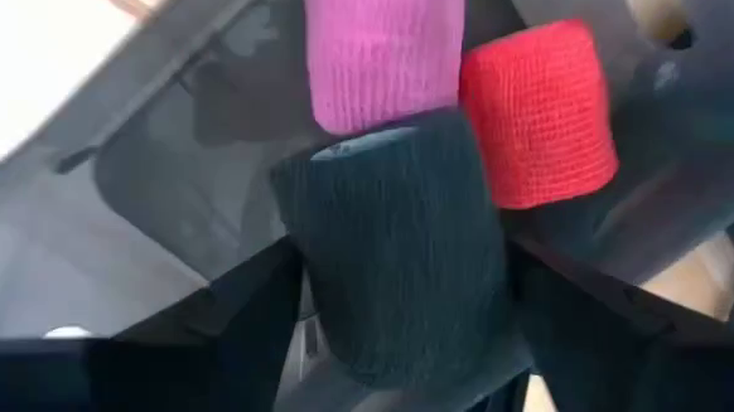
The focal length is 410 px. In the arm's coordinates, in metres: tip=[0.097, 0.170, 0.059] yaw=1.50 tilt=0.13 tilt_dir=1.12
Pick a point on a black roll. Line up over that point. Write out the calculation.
Black roll: at (396, 248)
Where the gripper would land: (408, 254)
Error right in the picture ~ -0.006 m
Error up in the picture ~ 0.013 m
Picture right, in the arm's axes = (cos(yaw), sin(yaw)) = (cos(1.50), sin(1.50)) = (0.071, 0.997)
Picture up, in the arm's axes = (-sin(yaw), cos(yaw)) = (-0.997, 0.071)
Move = error right * picture right + error up * picture up = -0.006 * (0.071, 0.997) + 0.013 * (-0.997, 0.071) = (-0.013, -0.005) m
Target = tip + move = (0.097, 0.170) + (-0.013, -0.005) = (0.084, 0.165) m
Length of the move = sqrt((-0.013)**2 + (-0.005)**2) = 0.014 m
Lined up before moving (within 0.02 m)? 0.014 < 0.02, so yes
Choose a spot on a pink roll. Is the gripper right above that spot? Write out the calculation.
Pink roll: at (384, 40)
Where the gripper would land: (408, 254)
Error right in the picture ~ -0.006 m
Error up in the picture ~ 0.053 m
Picture right, in the arm's axes = (cos(yaw), sin(yaw)) = (cos(1.50), sin(1.50)) = (0.071, 0.997)
Picture up, in the arm's axes = (-sin(yaw), cos(yaw)) = (-0.997, 0.071)
Move = error right * picture right + error up * picture up = -0.006 * (0.071, 0.997) + 0.053 * (-0.997, 0.071) = (-0.053, -0.002) m
Target = tip + move = (0.097, 0.170) + (-0.053, -0.002) = (0.044, 0.168) m
Length of the move = sqrt((-0.053)**2 + (-0.002)**2) = 0.053 m
Lined up (within 0.02 m)? 0.053 >= 0.02, so no
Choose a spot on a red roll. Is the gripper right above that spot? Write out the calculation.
Red roll: at (541, 108)
Where the gripper would land: (408, 254)
Error right in the picture ~ 0.037 m
Error up in the picture ~ 0.036 m
Picture right, in the arm's axes = (cos(yaw), sin(yaw)) = (cos(1.50), sin(1.50)) = (0.071, 0.997)
Picture up, in the arm's axes = (-sin(yaw), cos(yaw)) = (-0.997, 0.071)
Move = error right * picture right + error up * picture up = 0.037 * (0.071, 0.997) + 0.036 * (-0.997, 0.071) = (-0.033, 0.039) m
Target = tip + move = (0.097, 0.170) + (-0.033, 0.039) = (0.064, 0.209) m
Length of the move = sqrt((-0.033)**2 + 0.039**2) = 0.051 m
Lined up (within 0.02 m)? 0.051 >= 0.02, so no
